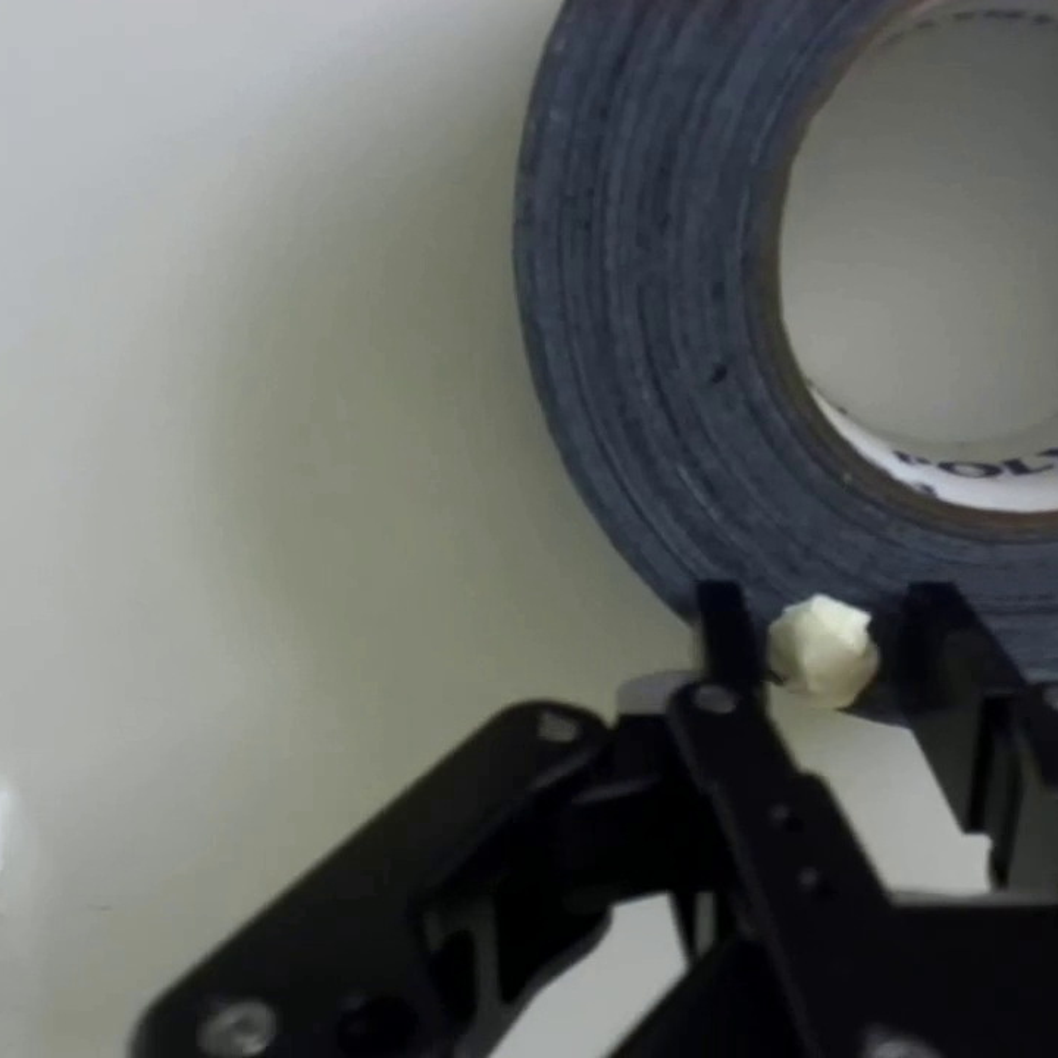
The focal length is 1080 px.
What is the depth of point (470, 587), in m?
0.23
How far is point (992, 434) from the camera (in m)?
0.21
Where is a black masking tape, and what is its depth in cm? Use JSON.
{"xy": [679, 337], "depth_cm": 16.2}
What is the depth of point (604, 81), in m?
0.15
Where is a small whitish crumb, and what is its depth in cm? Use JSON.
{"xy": [826, 653], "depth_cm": 16.3}
